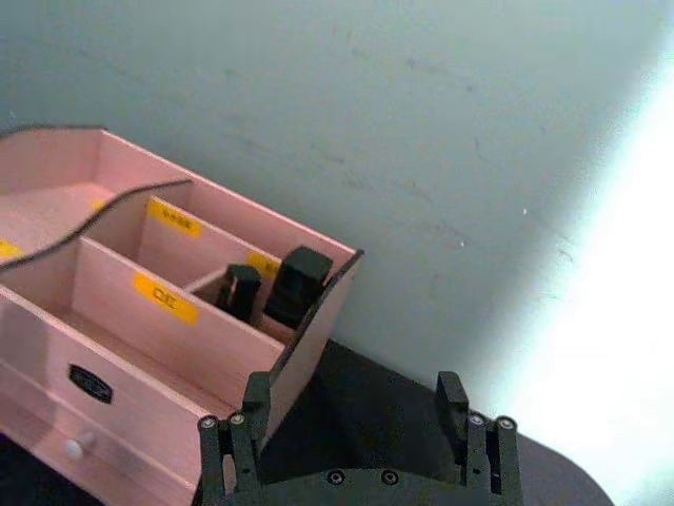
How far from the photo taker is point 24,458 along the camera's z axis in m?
0.24

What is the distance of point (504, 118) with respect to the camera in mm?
356

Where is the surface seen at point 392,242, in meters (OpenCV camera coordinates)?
(0.058, -0.010, 0.420)

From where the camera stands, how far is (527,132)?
1.164ft

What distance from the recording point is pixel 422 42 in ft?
1.17

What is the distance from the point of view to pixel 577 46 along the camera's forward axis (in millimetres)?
326

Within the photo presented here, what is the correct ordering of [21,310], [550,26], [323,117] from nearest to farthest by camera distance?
1. [21,310]
2. [550,26]
3. [323,117]

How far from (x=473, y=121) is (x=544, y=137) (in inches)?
2.41

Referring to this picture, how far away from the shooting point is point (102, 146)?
15.23 inches

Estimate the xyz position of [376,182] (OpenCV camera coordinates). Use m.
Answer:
(0.041, -0.069, 0.406)

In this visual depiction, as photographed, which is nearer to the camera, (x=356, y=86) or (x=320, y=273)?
(x=320, y=273)

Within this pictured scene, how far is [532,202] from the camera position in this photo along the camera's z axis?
37.1 cm

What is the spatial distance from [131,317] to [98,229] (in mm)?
66

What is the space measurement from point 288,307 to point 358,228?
18.4 cm

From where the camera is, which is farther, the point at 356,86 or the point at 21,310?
the point at 356,86

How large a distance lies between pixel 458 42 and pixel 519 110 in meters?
0.08

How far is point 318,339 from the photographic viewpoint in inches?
12.23

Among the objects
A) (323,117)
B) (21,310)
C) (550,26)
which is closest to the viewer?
(21,310)

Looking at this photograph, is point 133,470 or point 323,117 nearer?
point 133,470

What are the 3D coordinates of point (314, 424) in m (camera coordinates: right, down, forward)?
(-0.017, 0.141, 0.341)

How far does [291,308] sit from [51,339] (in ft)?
0.43

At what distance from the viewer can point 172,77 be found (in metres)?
0.43

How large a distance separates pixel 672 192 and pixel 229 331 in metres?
0.37
